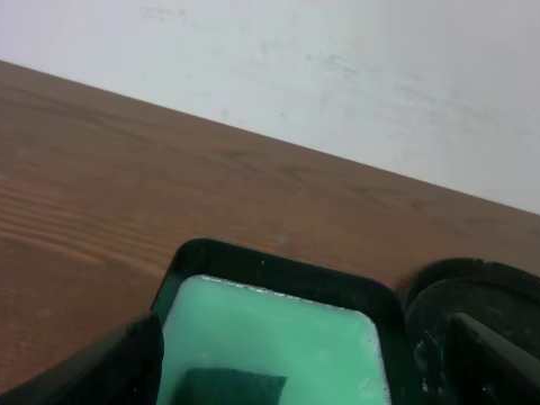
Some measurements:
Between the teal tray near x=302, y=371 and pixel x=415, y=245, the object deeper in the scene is pixel x=415, y=245.
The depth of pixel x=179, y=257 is 29.8 centimetres.
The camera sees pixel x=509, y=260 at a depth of 47.9 centimetres.
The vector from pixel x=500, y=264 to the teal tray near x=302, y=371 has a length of 30.3 centimetres.
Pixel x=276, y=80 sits 55.2 centimetres from the camera.
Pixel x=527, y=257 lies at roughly 50.3 centimetres from the camera.
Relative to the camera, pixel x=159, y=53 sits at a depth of 54.3 centimetres.
